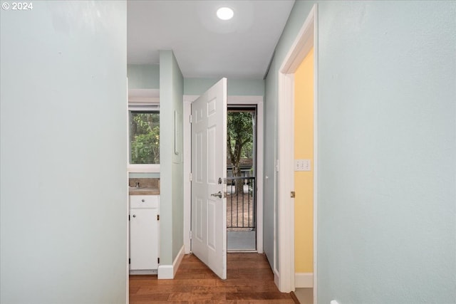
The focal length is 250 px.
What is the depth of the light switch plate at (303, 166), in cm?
250.8
